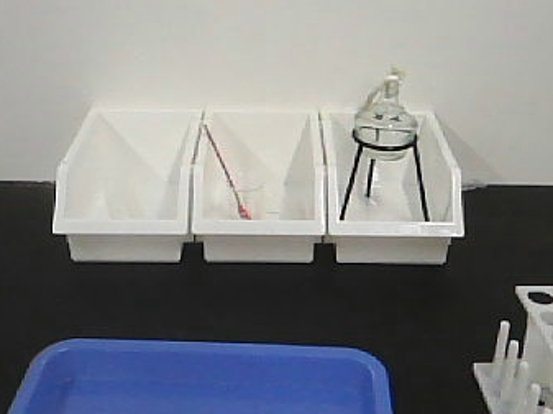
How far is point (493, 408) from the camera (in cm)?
75.1
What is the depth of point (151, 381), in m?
0.773
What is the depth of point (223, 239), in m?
0.938
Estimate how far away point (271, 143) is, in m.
1.113
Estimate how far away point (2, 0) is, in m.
1.053
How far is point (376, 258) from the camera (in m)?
0.951
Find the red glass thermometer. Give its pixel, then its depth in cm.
(240, 206), 104.1 cm
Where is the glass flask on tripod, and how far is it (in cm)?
(386, 128), 100.5 cm
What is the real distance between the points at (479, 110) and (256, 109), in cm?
30.3
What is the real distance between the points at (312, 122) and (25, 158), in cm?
40.8
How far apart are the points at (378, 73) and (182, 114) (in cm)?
26.9
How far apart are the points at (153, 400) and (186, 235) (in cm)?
22.2
